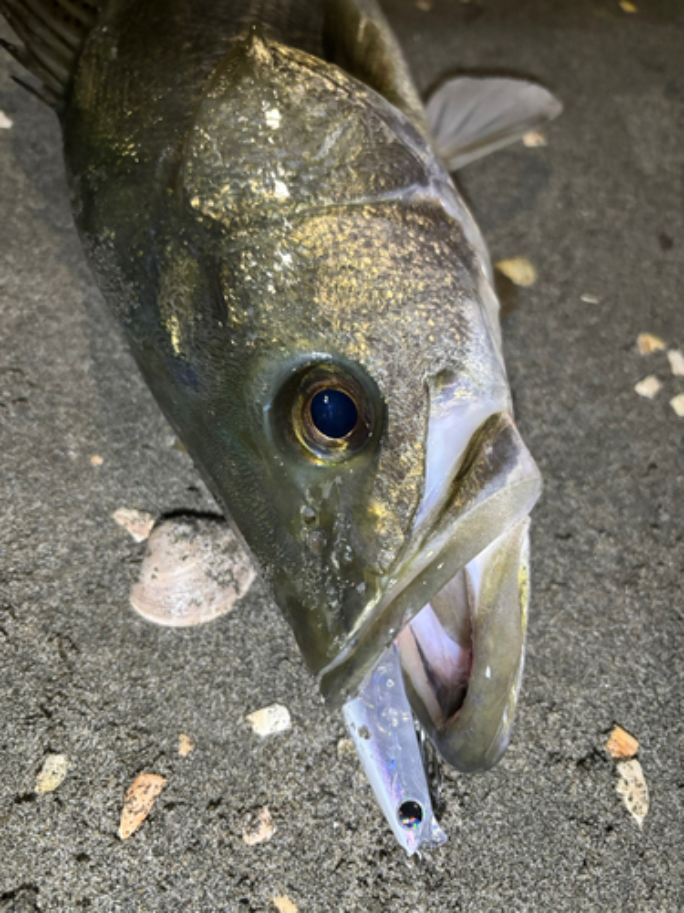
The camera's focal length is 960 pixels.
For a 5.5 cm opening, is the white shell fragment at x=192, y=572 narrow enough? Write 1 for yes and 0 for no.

1

